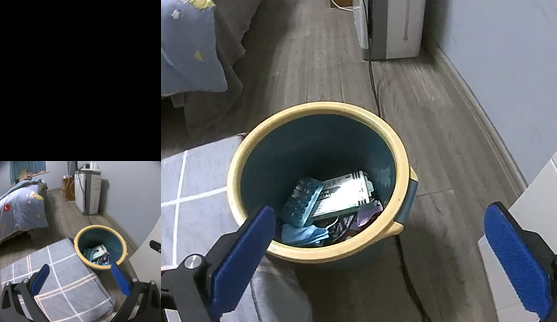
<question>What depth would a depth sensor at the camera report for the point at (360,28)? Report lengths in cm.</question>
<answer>93.1 cm</answer>
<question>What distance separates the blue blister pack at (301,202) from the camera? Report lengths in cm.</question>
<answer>48.8 cm</answer>
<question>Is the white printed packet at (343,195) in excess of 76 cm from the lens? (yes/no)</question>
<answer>no</answer>
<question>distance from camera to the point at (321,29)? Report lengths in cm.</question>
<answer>117.4 cm</answer>
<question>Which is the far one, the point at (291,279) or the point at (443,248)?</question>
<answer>the point at (443,248)</answer>
